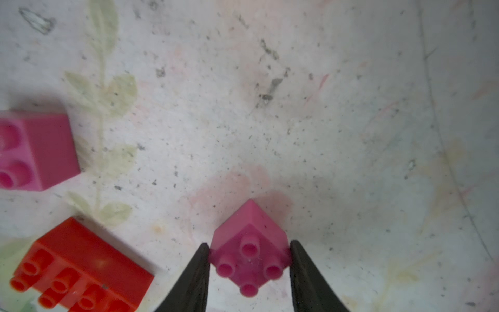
[INFO] jaw tip to the pink square studded brick at x=250, y=243 distance: 2 centimetres
